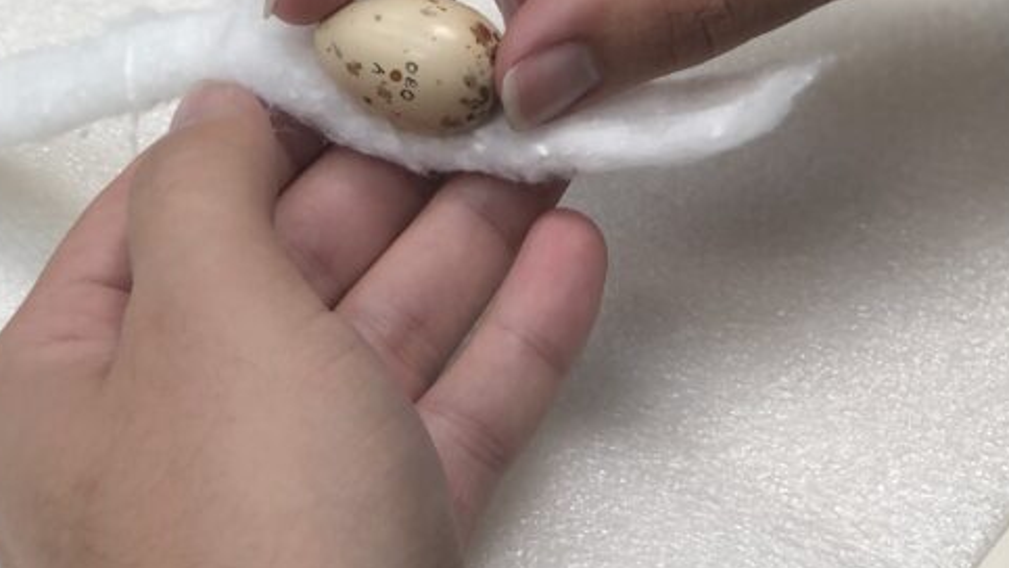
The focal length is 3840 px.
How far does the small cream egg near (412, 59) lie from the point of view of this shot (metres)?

0.647 m

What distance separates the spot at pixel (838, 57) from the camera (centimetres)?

72.8 cm

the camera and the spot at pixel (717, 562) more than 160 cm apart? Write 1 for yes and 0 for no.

0

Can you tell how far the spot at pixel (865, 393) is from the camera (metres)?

0.668 m

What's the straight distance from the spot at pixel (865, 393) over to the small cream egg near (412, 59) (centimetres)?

10.1 cm

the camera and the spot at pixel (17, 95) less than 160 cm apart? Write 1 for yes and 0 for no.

1

